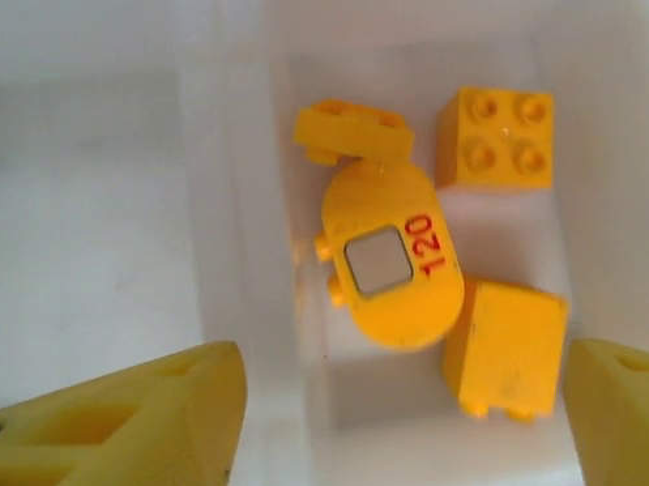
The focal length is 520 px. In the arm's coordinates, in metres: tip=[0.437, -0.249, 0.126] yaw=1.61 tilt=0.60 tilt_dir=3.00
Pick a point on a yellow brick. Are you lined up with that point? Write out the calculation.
Yellow brick: at (392, 258)
Spot straight below the gripper: (377, 318)
Offset right in the image ≈ 0.006 m
Offset up in the image ≈ 0.019 m
Image right, in the arm's axes = (cos(yaw), sin(yaw)) = (cos(1.61), sin(1.61)) = (-0.039, 0.999)
Image up, in the arm's axes = (-sin(yaw), cos(yaw)) = (-0.999, -0.039)
Move = offset right × image right + offset up × image up = 0.006 × (-0.039, 0.999) + 0.019 × (-0.999, -0.039) = (-0.019, 0.005) m
Goal = tip + move = (0.437, -0.249) + (-0.019, 0.005) = (0.418, -0.244) m
Length of the move = √((-0.019)² + 0.005²) = 0.01965 m
Lined up (within 0.02 m)? 0.01965 < 0.02, so yes
